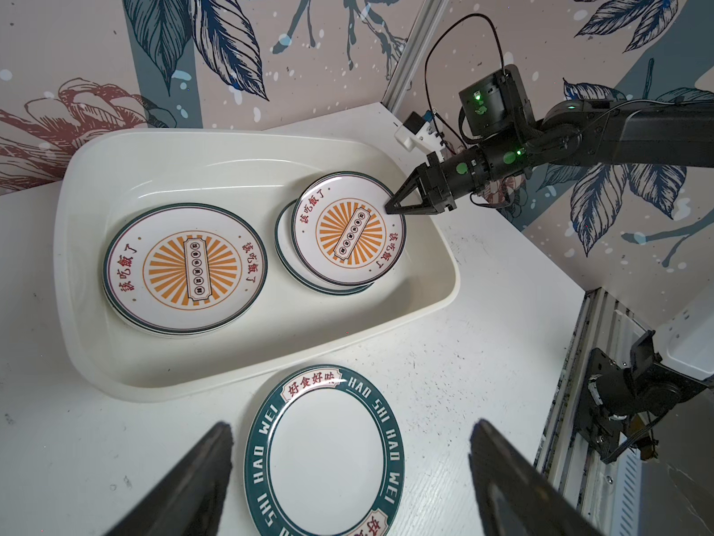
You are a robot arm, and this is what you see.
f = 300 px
Can you tell how far point (408,501) is from the camera, in cm? Number only.
35.6
Is point (568,147) further back in the scene than point (499,435)? Write 1 for yes and 0 for no.
1
Looking at this photo, what's the depth of point (508,246), in cm? Number only.
70.6
